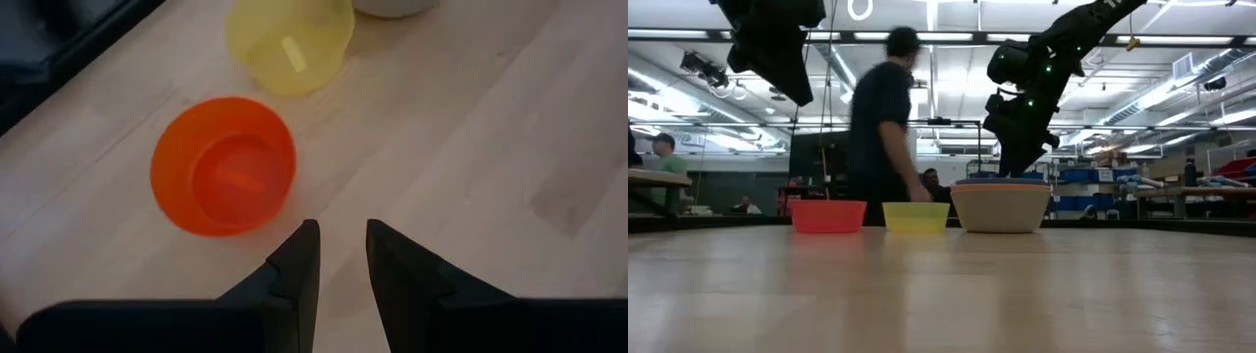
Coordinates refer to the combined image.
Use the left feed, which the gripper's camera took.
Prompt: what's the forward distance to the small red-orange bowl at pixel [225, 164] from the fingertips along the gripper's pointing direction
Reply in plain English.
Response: Looks like 191 millimeters.

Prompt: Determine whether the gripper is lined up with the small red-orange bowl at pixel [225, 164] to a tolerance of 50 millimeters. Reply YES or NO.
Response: NO

